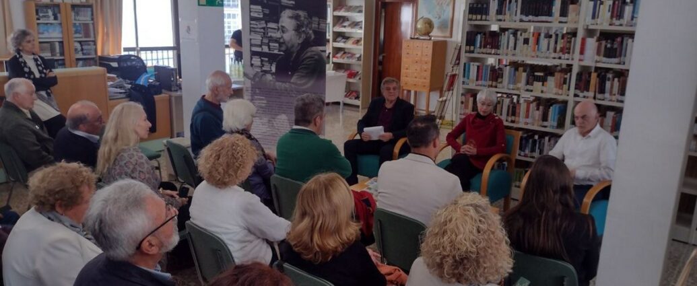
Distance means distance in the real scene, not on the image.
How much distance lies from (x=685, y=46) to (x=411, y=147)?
188cm

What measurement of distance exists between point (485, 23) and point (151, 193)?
14.8ft

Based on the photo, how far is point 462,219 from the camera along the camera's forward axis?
197 cm

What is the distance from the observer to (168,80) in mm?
7090

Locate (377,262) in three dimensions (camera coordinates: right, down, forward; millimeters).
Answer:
(153, 634, 2797)

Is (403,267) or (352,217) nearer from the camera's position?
(352,217)

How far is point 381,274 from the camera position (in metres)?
2.33

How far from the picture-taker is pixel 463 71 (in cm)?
583

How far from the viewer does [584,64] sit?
198 inches

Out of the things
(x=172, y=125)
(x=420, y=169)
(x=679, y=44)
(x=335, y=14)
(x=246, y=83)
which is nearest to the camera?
(x=679, y=44)

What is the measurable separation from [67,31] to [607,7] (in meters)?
8.83

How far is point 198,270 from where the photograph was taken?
2928 millimetres

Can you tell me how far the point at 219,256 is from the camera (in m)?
2.59

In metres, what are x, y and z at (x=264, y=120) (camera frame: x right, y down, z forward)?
(-0.88, -0.24, 5.52)

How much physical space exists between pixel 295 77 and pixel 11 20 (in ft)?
21.7

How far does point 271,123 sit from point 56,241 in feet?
11.1

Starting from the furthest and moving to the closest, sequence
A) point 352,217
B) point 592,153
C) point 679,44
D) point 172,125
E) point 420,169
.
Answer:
point 172,125
point 592,153
point 420,169
point 352,217
point 679,44

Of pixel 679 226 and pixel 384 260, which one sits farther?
pixel 679 226

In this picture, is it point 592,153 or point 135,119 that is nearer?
point 135,119

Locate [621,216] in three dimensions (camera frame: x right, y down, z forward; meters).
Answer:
(0.93, 0.25, 1.81)

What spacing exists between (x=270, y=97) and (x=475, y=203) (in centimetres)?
371

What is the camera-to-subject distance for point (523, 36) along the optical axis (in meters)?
5.38

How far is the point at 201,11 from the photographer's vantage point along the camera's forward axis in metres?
6.02
